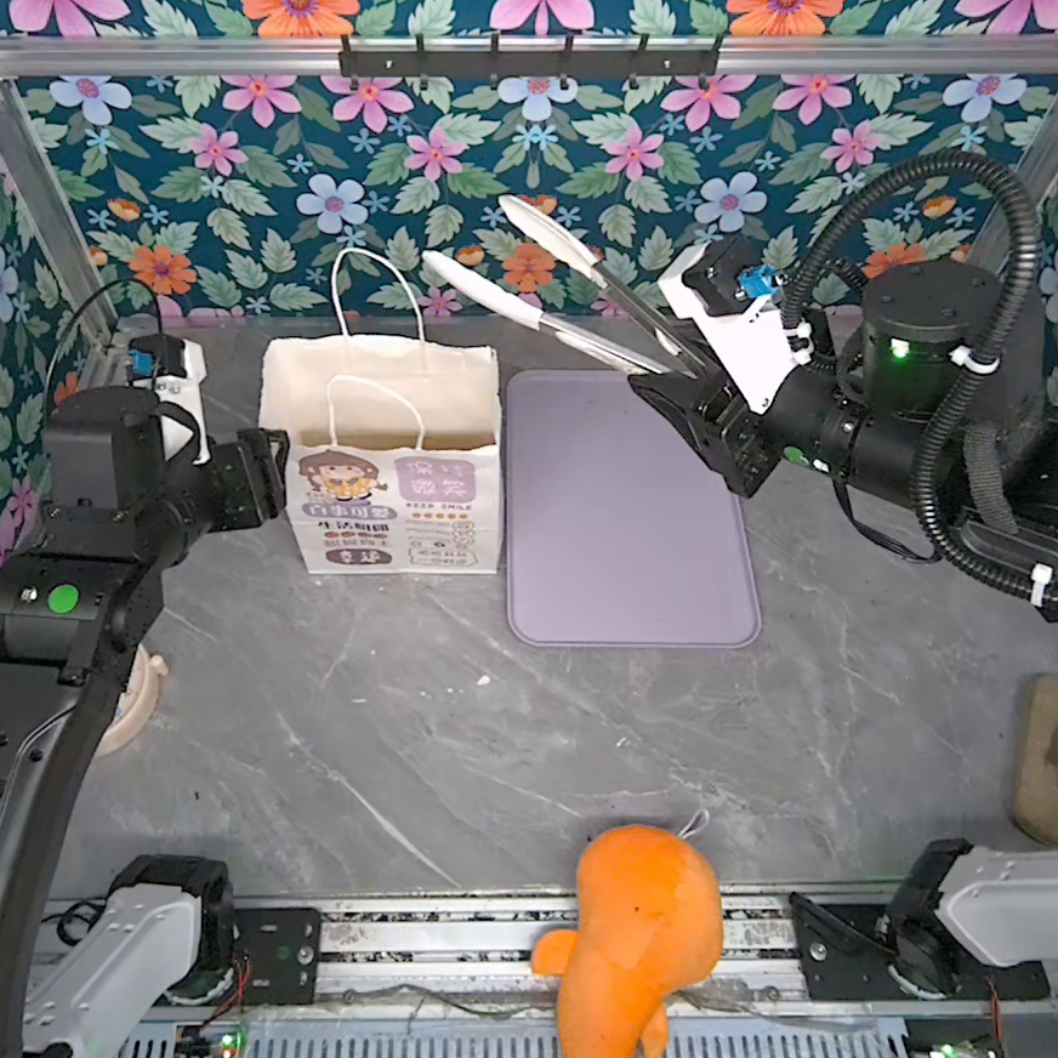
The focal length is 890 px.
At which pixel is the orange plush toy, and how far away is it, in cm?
(652, 922), 69.5 cm
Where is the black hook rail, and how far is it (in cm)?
(416, 61), 93.4 cm
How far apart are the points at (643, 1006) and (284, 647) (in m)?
0.471
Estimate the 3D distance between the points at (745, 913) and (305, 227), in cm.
90.0
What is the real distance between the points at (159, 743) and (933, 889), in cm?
69.2
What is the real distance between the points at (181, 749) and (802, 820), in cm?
60.1
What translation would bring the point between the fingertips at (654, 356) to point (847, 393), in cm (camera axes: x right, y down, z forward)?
7.8, 2.6, -11.7
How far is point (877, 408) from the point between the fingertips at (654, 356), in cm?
17.8
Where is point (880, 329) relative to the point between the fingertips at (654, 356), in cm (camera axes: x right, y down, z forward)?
6.5, -0.2, -18.3
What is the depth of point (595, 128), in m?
1.045
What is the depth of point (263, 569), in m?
1.005
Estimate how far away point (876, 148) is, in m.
1.058
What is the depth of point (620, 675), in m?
0.922
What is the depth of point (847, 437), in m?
0.455
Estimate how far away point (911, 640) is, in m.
0.939
